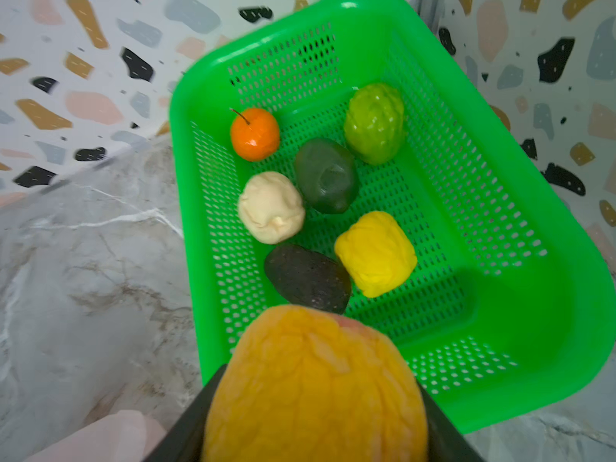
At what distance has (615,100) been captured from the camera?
0.723ft

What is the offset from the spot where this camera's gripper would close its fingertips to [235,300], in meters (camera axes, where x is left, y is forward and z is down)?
(0.062, 0.127, 0.006)

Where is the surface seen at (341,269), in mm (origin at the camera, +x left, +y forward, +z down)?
(-30, 234, 32)

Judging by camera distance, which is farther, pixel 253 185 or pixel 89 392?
pixel 89 392

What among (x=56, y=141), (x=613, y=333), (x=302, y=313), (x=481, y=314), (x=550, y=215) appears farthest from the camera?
(x=56, y=141)

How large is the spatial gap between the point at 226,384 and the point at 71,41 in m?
0.424

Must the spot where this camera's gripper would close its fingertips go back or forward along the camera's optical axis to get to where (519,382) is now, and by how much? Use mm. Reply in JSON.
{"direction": "forward", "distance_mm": 50}

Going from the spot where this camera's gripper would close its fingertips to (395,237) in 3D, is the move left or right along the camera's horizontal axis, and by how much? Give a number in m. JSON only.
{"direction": "right", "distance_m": 0.073}

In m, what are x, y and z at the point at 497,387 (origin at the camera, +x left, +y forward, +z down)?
(-0.109, 0.147, 0.084)

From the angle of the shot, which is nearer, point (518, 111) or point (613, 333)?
point (613, 333)

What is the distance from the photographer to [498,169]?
19.1 cm

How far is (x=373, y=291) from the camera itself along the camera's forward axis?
0.740 ft

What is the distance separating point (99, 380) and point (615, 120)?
1.878 ft

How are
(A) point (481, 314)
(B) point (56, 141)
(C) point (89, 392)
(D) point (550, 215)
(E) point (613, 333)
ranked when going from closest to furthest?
(E) point (613, 333) < (D) point (550, 215) < (A) point (481, 314) < (C) point (89, 392) < (B) point (56, 141)

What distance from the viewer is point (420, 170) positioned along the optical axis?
284mm

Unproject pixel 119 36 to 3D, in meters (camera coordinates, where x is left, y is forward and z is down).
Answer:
(0.226, 0.313, -0.219)

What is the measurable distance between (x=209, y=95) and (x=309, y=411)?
32.4 centimetres

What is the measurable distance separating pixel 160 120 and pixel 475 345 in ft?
1.623

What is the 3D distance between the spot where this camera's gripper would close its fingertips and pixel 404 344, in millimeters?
181

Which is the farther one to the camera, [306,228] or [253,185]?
[306,228]

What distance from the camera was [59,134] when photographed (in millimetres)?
388

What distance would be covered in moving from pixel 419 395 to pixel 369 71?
0.343 metres

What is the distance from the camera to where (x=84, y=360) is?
0.311m

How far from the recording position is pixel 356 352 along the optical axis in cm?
6.6

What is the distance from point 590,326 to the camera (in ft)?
0.475

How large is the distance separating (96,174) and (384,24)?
449mm

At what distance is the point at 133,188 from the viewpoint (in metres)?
0.383
